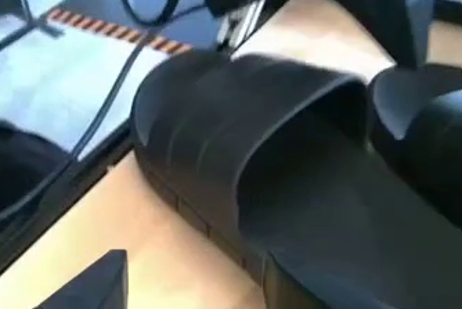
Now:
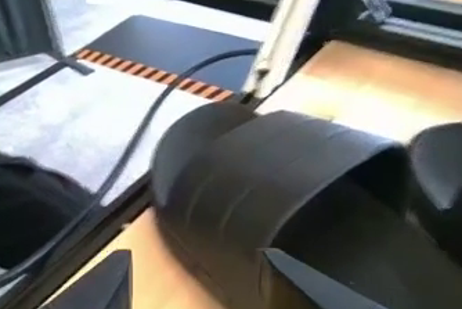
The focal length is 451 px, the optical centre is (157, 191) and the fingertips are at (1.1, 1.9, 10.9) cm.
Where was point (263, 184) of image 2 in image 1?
[234, 121]
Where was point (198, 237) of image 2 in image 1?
[178, 172]
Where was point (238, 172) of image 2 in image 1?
[212, 112]
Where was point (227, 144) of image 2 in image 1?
[203, 87]
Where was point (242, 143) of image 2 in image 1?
[217, 85]
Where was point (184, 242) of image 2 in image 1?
[166, 178]
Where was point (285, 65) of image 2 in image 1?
[255, 15]
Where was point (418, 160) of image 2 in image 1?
[377, 96]
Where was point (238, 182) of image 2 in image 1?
[212, 120]
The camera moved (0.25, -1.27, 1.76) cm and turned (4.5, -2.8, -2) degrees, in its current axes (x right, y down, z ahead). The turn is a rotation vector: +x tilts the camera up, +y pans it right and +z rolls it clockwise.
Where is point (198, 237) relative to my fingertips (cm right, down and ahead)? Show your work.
Same point in image 1: (178, 172)
Lens distortion: small
With the camera's turn undone = (178, 172) rotated by (-4.5, 2.8, 2) degrees = (200, 209)
Shift in y = 209 - 237 = -28 px
Pixels from centre = 209 - 191 = 18 px
Depth = (focal length × move down - pixels from centre × move ahead) / shift = (451 × (-1.27) - 18 × 1.76) / (-28) = (-572.77 - 31.68) / (-28) = -604.45 / (-28) = 21.6 cm
Right of the camera = (x - centre x) × depth / focal length = (198 - 157) × 21.6 / 451 = 2.0 cm
Down from the camera = (y - centre y) × depth / focal length = (237 - 191) × 21.6 / 451 = 2.2 cm
From the fingertips = (right, down, depth) - fingertips = (2.0, 2.2, 21.6) - (1.1, 1.9, 10.9) = (0.9, 0.3, 10.7) cm
Between the fingers? no
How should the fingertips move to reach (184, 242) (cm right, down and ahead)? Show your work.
Same point in image 1: (166, 178)
Lens distortion: small
With the camera's turn undone = (166, 178) rotated by (-4.5, 2.8, 2) degrees = (188, 214)
Shift in y = 214 - 242 = -28 px
Pixels from centre = 214 - 191 = 23 px
Depth = (focal length × move down - pixels from centre × move ahead) / shift = (451 × (-1.27) - 23 × 1.76) / (-28) = (-572.77 - 40.48) / (-28) = -613.25 / (-28) = 21.9 cm
Right of the camera = (x - centre x) × depth / focal length = (184 - 157) × 21.9 / 451 = 1.3 cm
Down from the camera = (y - centre y) × depth / focal length = (242 - 191) × 21.9 / 451 = 2.5 cm
From the fingertips = (right, down, depth) - fingertips = (1.3, 2.5, 21.9) - (1.1, 1.9, 10.9) = (0.2, 0.6, 11.0) cm
Between the fingers? no
